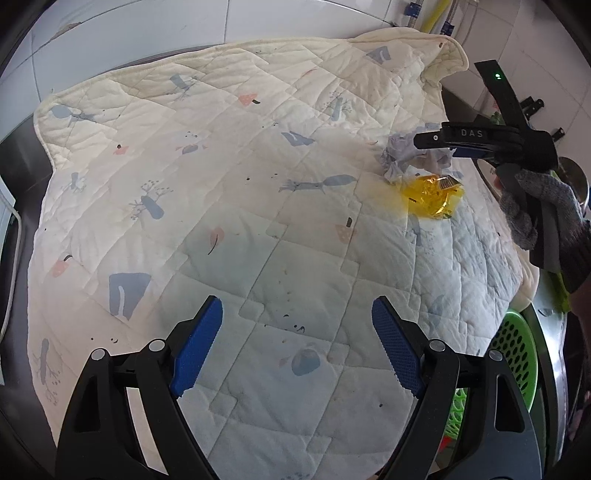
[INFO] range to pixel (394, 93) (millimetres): 318
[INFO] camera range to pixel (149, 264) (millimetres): 165
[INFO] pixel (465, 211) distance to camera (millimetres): 297
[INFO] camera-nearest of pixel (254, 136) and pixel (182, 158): pixel (182, 158)
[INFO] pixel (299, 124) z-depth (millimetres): 317
